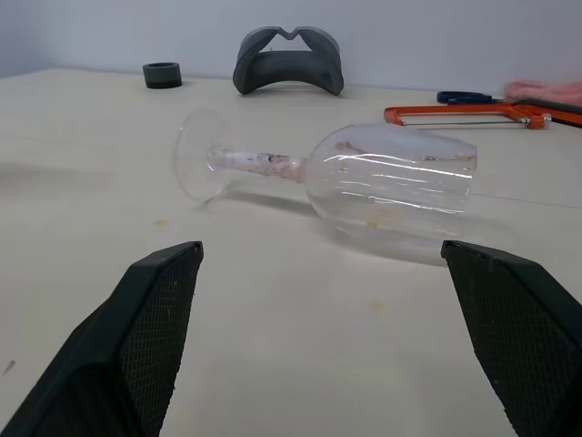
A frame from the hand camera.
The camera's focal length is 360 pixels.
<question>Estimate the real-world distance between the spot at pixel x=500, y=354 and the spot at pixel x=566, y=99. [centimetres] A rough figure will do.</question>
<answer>I get 55 cm.</answer>
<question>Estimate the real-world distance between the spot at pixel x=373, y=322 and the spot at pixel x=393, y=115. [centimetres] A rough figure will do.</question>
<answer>I get 35 cm.</answer>
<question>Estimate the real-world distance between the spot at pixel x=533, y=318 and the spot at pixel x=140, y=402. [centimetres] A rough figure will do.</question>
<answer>I get 7 cm.</answer>
